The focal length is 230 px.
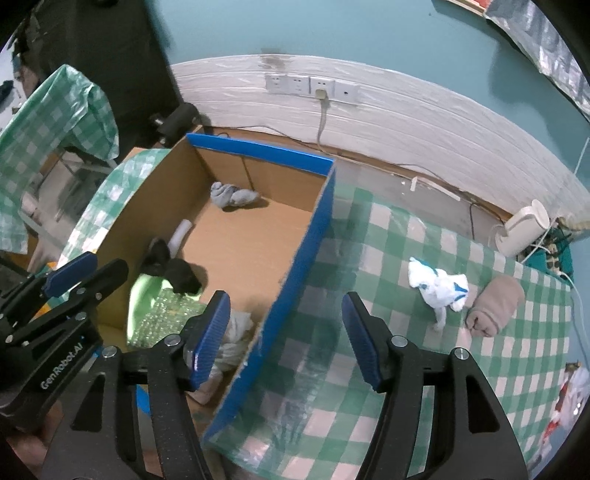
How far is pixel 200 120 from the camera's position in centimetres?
96.0

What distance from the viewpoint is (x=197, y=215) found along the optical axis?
35.4cm

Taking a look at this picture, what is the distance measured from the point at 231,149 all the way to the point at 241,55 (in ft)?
2.170

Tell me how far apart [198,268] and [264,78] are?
29.46 inches

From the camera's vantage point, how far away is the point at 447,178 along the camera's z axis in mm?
715

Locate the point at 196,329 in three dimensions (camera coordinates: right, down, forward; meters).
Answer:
(-0.036, 0.036, 0.082)

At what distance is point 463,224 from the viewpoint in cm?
69.1

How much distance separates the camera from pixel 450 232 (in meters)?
0.276

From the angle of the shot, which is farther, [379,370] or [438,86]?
[438,86]

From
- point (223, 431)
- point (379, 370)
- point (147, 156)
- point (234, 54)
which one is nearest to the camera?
point (379, 370)

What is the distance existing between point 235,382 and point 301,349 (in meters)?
0.117

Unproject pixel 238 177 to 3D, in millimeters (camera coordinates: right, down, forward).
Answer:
(-72, -94, 333)

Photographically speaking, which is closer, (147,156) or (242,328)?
(242,328)

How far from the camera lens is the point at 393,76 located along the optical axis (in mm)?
505

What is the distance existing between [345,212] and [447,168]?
0.688m

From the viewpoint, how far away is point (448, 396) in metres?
0.048

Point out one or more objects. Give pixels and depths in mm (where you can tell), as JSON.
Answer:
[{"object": "white appliance", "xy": [524, 229]}, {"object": "brown rolled sock", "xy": [494, 307]}, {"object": "white-and-blue cloth", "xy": [439, 288], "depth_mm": 209}]

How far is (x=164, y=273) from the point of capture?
0.276 m
